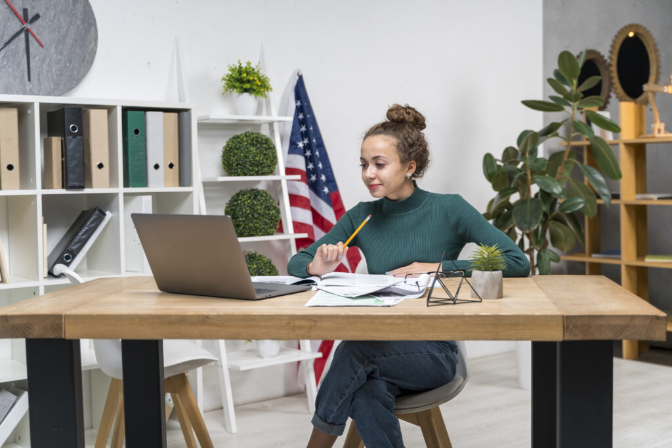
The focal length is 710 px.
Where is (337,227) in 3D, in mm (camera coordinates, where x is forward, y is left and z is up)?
(2350, -5, -13)

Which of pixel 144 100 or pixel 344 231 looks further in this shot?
pixel 144 100

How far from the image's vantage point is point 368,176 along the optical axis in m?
2.17

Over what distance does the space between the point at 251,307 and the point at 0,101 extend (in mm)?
1709

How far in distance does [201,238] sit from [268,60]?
6.69 ft

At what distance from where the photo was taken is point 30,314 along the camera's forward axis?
147cm

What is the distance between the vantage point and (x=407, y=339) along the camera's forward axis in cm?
136

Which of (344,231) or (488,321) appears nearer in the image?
(488,321)

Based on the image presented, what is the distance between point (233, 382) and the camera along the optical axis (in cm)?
340

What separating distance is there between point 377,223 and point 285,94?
1435mm

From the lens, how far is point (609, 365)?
138 cm

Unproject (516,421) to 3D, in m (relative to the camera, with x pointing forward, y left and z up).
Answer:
(3.09, -0.79, -0.86)

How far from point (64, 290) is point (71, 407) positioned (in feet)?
1.30

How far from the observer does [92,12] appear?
9.78 feet

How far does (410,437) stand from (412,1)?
2.39 m

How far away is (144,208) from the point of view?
9.18 ft

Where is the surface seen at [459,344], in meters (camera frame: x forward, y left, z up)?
(2.09, -0.37, -0.36)

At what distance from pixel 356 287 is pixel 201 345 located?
1.82 m

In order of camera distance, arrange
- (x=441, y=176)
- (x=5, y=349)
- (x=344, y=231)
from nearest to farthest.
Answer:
(x=344, y=231) < (x=5, y=349) < (x=441, y=176)

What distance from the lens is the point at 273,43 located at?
11.4 feet

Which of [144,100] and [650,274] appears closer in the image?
[144,100]

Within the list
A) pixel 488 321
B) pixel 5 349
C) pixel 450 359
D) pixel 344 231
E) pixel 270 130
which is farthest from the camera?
pixel 270 130

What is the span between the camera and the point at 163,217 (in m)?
1.56
